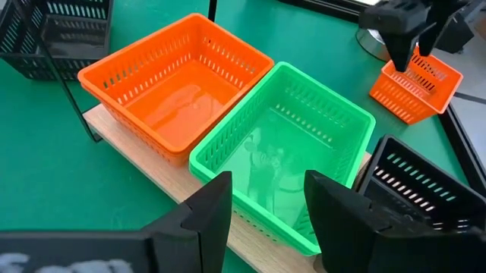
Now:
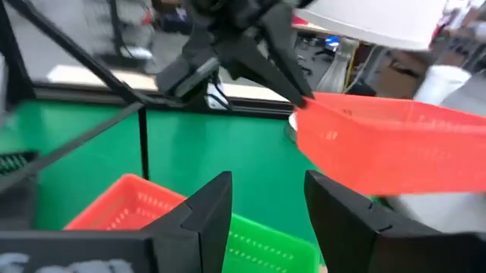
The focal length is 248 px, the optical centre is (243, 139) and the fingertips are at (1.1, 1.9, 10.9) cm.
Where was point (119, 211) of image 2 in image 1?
[180, 52]
